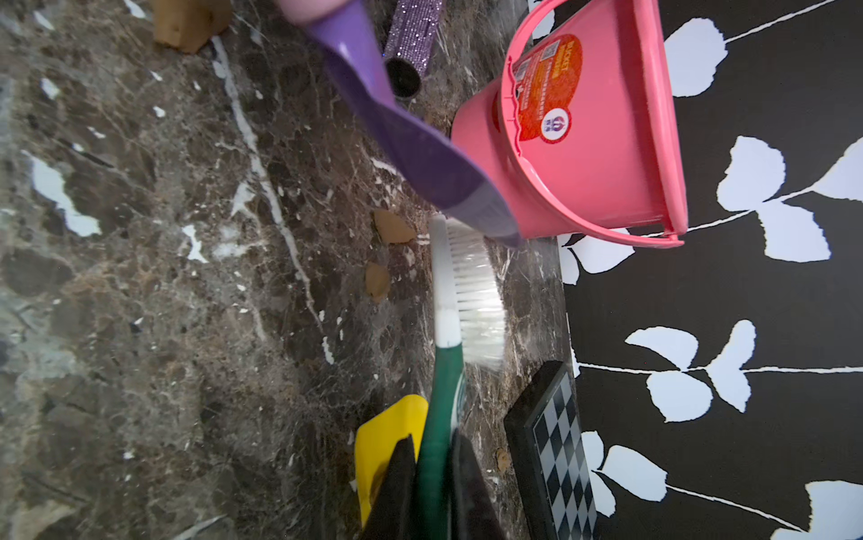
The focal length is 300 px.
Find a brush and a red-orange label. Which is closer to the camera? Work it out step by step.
Brush: pixel (469, 306), depth ≈ 12.0 cm
Red-orange label: pixel (546, 72), depth ≈ 23.8 cm
Depths: 12.0 < 23.8
Closer: brush
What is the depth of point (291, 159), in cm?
19.3
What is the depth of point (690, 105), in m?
0.446
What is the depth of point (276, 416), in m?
0.172
